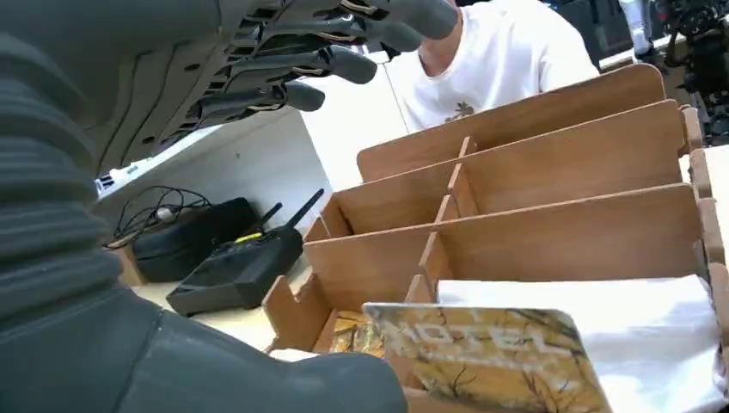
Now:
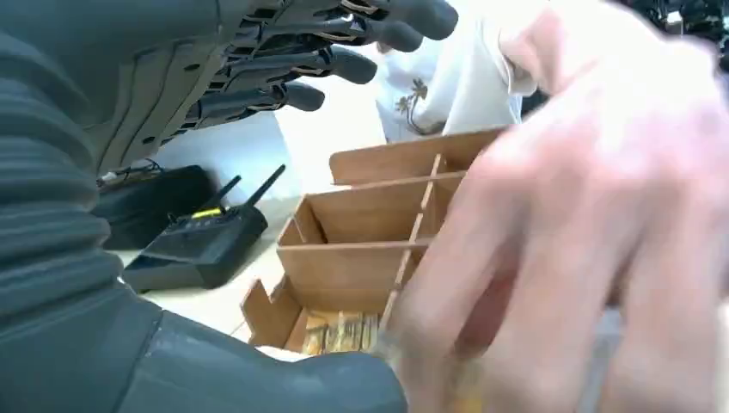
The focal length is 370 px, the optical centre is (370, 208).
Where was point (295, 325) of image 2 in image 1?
[323, 328]
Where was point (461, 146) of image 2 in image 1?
[492, 125]
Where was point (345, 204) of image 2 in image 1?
[372, 197]
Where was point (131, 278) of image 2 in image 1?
[175, 301]
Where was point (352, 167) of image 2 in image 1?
[379, 163]
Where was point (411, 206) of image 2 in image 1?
[440, 193]
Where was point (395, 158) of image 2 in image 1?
[423, 148]
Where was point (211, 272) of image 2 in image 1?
[250, 292]
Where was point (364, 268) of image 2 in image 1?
[390, 257]
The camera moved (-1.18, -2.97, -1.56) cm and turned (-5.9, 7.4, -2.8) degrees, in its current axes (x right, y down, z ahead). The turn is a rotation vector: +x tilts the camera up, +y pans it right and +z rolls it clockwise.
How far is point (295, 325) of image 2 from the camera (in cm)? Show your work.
In image 1: (323, 328)
Lens distortion: small
With the camera's turn undone = (323, 328) rotated by (5.9, -7.4, 2.8) degrees = (270, 286)
Parallax in y = 286 − 325 = -39 px
Pixels from centre = 286 − 208 = 78 px
Depth = (focal length × move down − pixels from centre × move ahead) / parallax = (370 × (-2.97) − 78 × (-1.56)) / (-39) = (-1098.9 − (-121.68)) / (-39) = -977.22 / (-39) = 25.1 cm
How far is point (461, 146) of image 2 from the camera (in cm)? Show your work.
In image 1: (492, 125)
Lens distortion: small
With the camera's turn undone = (492, 125) rotated by (5.9, -7.4, 2.8) degrees = (448, 92)
Parallax in y = 92 − 146 = -54 px
Pixels from centre = 92 − 208 = -116 px
Depth = (focal length × move down − pixels from centre × move ahead) / parallax = (370 × (-2.97) − (-116) × (-1.56)) / (-54) = (-1098.9 − 180.96) / (-54) = -1279.86 / (-54) = 23.7 cm
